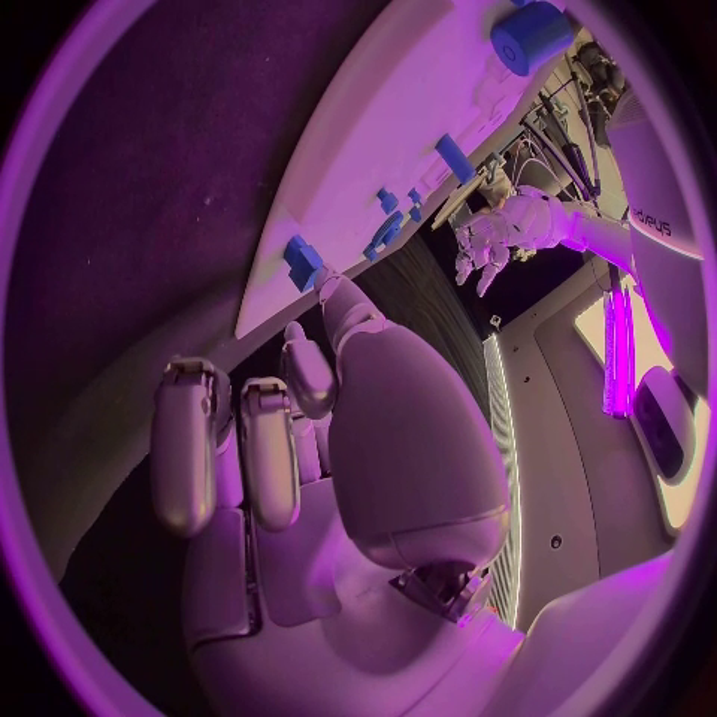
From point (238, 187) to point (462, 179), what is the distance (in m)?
0.16

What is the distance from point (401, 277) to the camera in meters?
1.54

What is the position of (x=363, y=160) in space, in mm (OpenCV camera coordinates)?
(6, -82, 85)

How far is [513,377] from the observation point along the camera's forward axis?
6.236ft

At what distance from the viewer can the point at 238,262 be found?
0.10m

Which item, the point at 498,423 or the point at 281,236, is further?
the point at 498,423

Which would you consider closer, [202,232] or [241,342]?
[202,232]

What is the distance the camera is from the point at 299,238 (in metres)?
0.12

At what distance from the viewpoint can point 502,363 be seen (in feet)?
7.09

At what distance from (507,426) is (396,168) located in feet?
7.29

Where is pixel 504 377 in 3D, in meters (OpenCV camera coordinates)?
(1.820, 0.179, 2.018)

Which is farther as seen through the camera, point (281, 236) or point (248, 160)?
point (281, 236)

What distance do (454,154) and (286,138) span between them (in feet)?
0.44

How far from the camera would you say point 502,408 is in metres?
1.79

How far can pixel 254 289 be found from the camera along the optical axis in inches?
4.99

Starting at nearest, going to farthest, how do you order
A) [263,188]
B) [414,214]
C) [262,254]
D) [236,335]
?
[263,188], [262,254], [236,335], [414,214]

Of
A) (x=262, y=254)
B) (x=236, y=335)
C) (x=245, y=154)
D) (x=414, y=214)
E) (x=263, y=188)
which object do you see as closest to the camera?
(x=245, y=154)

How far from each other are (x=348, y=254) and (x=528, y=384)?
2.39 metres

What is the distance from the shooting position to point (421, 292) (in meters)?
1.72

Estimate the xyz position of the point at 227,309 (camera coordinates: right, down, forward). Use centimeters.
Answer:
(-8.9, -2.8, 12.5)

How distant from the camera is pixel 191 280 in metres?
0.08

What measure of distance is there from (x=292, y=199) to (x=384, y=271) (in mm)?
1413

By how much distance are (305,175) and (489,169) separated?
177.6cm
